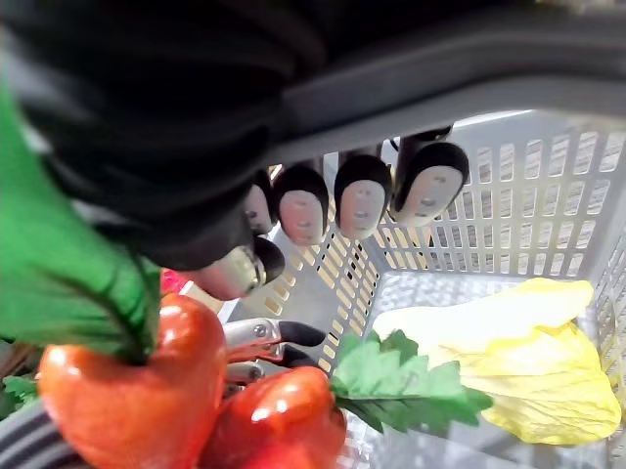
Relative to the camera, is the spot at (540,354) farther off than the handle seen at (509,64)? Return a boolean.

true

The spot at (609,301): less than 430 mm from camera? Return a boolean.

true

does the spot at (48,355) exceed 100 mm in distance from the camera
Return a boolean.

false

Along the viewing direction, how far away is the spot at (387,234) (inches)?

approximately 13.5 in

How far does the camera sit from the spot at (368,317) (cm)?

approximately 35.0 cm

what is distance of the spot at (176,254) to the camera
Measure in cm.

approximately 6.9 cm

